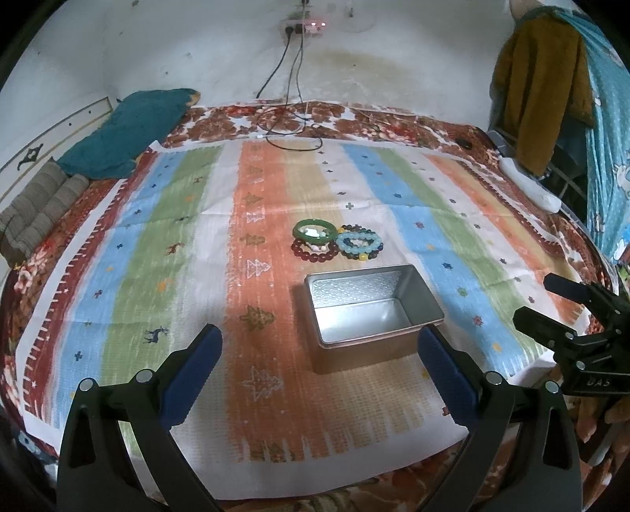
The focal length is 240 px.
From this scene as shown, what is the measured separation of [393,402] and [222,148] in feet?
2.528

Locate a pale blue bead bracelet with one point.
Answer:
(360, 242)

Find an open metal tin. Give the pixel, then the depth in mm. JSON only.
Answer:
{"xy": [374, 315], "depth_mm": 315}

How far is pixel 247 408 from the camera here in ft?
0.681

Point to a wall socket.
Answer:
[303, 28]

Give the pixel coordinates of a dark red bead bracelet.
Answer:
[312,252]

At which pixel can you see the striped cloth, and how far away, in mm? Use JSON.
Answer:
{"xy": [189, 220], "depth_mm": 410}

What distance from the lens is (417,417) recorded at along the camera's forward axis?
209 mm

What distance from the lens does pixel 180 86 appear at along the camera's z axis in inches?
30.59

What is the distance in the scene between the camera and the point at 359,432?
0.655 feet

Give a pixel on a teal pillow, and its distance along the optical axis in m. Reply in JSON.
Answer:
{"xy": [130, 130], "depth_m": 0.556}

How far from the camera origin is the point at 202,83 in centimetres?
80.1

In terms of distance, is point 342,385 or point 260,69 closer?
point 342,385

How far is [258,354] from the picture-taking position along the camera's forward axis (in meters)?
0.254

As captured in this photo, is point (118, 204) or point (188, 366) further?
point (118, 204)

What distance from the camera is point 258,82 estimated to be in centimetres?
86.0

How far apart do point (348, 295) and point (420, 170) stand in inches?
23.52

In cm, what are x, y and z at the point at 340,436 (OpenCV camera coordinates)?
(2.1, 17.8, 19.6)

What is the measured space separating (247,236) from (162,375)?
0.348m

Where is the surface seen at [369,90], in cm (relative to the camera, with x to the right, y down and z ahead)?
(24.5, -82.3, 95.1)

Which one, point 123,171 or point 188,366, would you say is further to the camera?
point 123,171

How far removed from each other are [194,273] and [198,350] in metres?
0.278

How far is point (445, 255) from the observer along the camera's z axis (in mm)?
425
